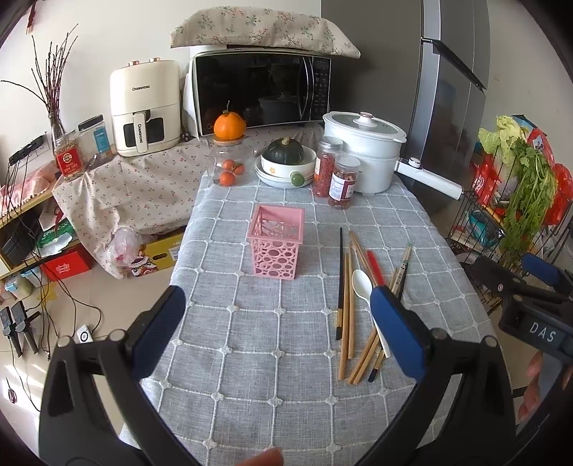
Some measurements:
If I'm looking through this camera, how far away is the grey checked table at [251, 344]? Measure in mm.
Answer: 269 mm
how far apart the grey checked table at [251, 344] and the pink perforated plastic basket at [277, 247]
Measure in mm.
Answer: 142 mm
Please report the distance between the lens and the spot at pixel [125, 337]. Measure in mm.
Answer: 60 mm
